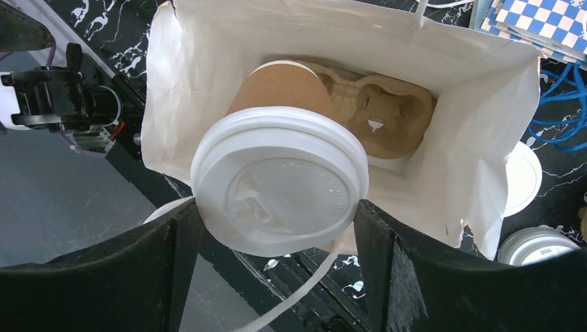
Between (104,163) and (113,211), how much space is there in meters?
0.088

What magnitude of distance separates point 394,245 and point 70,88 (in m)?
0.453

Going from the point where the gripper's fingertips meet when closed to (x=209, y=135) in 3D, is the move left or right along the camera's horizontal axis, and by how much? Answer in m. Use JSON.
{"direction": "left", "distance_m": 0.028}

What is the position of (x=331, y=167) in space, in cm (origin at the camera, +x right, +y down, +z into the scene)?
(1.6, -0.1, 12.4)

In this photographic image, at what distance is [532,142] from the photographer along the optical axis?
1.266ft

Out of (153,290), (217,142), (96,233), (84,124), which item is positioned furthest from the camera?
(96,233)

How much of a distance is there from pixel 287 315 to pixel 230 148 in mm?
451

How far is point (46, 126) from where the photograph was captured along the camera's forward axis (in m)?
0.379

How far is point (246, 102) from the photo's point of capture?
0.148 m

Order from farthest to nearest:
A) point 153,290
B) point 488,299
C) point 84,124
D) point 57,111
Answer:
point 84,124, point 57,111, point 153,290, point 488,299

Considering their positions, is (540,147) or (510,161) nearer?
(510,161)

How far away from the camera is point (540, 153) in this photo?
1.266 feet

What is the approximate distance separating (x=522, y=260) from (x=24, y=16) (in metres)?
0.539

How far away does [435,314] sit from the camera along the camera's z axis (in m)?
0.067

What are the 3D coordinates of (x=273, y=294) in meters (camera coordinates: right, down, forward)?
(-0.034, 0.209, 0.496)

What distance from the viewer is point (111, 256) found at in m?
0.075

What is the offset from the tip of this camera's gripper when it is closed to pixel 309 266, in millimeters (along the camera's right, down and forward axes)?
(32, 139, 332)

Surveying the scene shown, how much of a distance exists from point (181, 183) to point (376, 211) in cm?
43.9

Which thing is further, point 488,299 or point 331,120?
point 331,120

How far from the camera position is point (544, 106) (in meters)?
0.377

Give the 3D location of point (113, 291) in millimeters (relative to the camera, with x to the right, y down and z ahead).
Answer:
(-43, 30, 72)

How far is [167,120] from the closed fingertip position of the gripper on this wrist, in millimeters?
118

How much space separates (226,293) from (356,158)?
466mm

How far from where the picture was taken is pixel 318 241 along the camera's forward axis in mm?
149

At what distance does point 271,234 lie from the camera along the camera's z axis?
147 millimetres

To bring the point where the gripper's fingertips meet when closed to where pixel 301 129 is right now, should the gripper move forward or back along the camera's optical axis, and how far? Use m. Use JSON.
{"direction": "back", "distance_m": 0.030}

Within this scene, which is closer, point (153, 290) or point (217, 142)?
point (153, 290)
